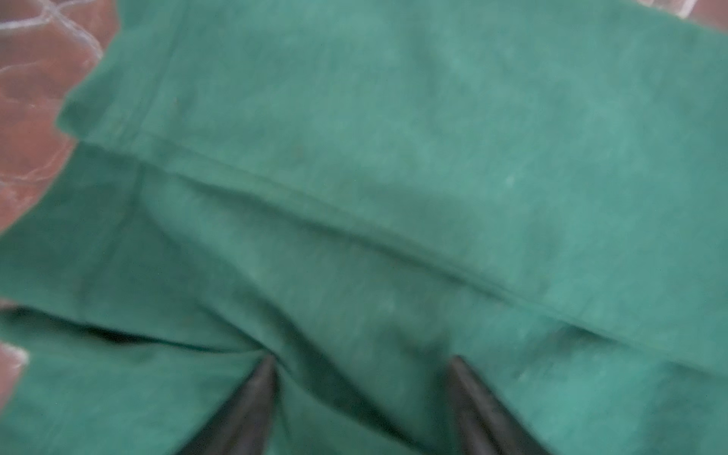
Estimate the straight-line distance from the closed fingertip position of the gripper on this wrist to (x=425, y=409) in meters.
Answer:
0.03

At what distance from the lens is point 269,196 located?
98 millimetres

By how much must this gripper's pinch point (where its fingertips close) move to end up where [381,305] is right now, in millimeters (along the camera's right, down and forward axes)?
(8, -24, 1)

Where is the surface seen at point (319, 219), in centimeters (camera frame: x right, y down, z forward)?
(-1.7, -0.2, 9.8)

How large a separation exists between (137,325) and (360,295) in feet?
0.27

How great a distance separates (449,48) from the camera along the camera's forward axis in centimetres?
10.5

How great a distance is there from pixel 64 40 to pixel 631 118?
23.2 centimetres

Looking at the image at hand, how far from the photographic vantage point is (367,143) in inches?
3.98

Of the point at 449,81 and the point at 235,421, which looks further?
the point at 449,81

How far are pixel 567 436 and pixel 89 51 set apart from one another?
23.1cm

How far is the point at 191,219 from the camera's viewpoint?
0.315 feet

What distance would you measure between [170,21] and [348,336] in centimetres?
13.7

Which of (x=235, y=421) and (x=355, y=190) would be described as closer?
(x=235, y=421)

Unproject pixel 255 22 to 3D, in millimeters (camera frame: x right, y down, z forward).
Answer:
(-44, -78, 104)

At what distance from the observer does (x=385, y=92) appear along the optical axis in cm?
10.4

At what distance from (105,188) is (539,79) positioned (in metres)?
0.18

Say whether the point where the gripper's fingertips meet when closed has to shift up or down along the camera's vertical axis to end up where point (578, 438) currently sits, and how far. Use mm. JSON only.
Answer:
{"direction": "down", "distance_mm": 22}

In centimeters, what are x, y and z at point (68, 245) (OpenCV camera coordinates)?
(-11.0, 0.7, 9.5)

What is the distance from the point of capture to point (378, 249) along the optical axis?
9.7 centimetres

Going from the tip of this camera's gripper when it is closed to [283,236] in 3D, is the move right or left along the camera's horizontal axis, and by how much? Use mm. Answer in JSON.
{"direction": "left", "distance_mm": 29}

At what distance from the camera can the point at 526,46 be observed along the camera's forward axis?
0.10m

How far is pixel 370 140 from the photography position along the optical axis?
101 millimetres

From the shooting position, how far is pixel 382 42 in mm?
105

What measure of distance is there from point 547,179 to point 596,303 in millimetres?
47

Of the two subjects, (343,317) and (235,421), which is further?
(343,317)
